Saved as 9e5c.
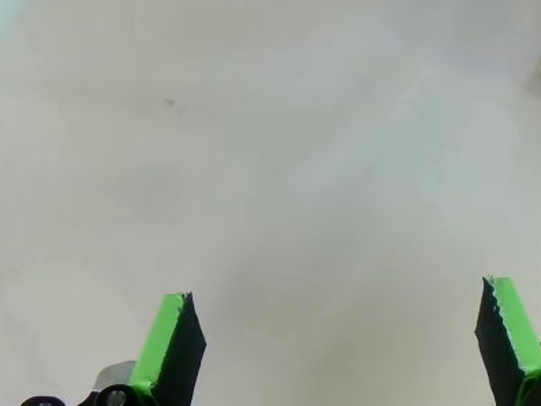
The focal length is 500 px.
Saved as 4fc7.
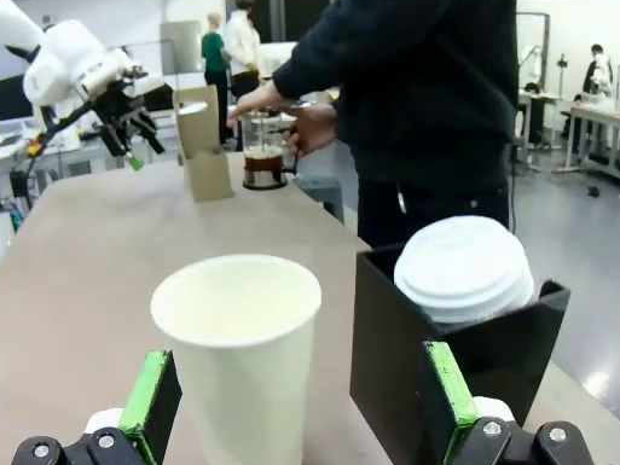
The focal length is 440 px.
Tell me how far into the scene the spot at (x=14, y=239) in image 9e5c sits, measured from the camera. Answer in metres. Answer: Estimated at 0.383 meters.
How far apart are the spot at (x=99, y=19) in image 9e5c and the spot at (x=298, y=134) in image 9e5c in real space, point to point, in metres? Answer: I'd say 0.189 meters.
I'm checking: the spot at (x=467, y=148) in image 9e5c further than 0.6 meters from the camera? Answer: no
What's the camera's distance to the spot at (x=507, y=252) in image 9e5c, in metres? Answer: The depth is 0.318 meters.
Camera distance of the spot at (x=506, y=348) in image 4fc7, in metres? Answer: That's 0.250 meters.
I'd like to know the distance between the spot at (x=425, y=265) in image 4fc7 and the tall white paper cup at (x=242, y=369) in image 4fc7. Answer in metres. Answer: Approximately 0.145 meters.
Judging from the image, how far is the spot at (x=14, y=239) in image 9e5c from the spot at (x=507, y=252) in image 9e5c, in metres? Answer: 0.388 meters or so.
